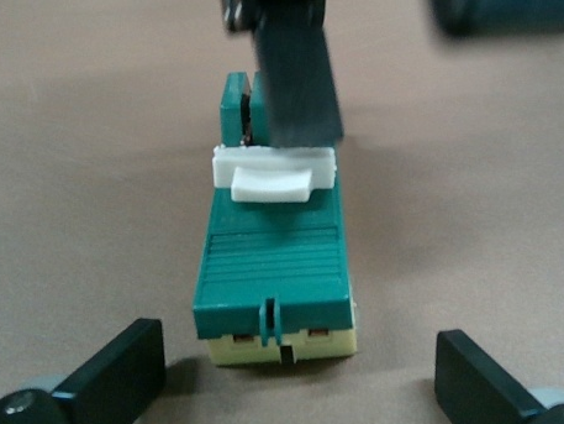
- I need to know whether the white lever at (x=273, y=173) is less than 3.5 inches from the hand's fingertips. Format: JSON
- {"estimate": true}
